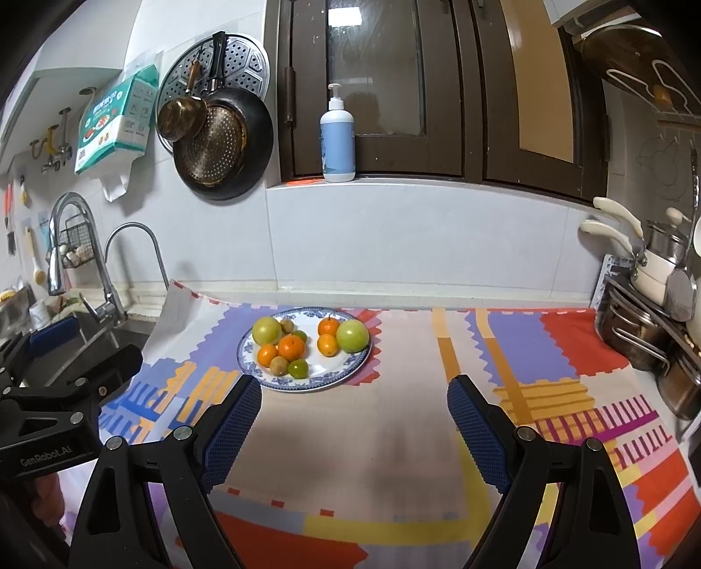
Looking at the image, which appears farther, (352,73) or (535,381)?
(352,73)

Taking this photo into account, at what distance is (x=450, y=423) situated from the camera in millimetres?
289

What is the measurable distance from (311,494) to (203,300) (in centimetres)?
47.5

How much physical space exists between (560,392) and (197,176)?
28.13 inches

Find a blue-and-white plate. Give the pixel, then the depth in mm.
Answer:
(351, 366), 376 mm

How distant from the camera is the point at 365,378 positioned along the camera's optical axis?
0.370 meters

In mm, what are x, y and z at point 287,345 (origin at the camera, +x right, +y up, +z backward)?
(-99, -65, -385)

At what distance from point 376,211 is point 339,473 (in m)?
0.398

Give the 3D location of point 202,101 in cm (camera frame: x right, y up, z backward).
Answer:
(-26.7, 35.1, -31.9)

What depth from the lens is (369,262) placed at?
49.5 centimetres

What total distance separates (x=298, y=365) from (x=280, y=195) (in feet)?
0.985

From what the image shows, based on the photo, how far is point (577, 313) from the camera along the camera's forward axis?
446 millimetres

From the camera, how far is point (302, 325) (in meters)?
0.487

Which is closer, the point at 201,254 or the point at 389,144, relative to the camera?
the point at 389,144

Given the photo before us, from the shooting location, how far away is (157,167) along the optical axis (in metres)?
0.430

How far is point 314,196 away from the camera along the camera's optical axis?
1.464 feet

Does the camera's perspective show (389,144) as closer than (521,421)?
No

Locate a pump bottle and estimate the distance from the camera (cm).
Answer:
(338, 136), 39.6 cm

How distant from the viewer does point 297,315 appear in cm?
50.9
